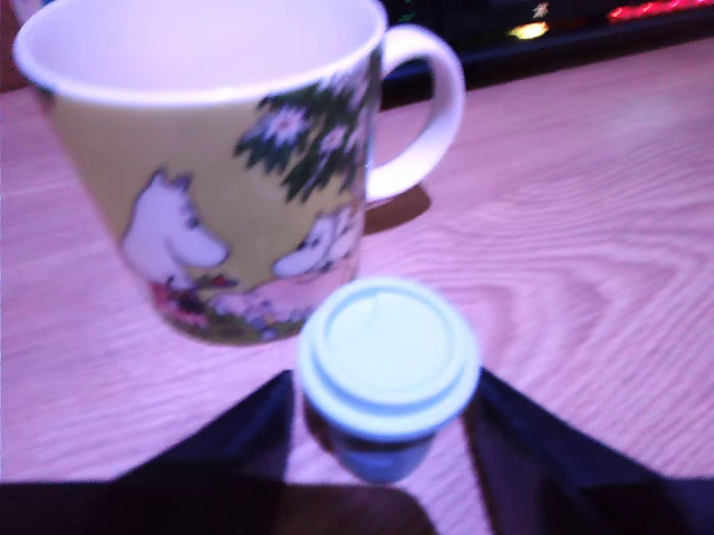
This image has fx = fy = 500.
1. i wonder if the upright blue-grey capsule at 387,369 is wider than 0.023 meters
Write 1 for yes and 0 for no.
1
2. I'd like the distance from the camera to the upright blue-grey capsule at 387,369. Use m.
Approximately 0.096 meters.
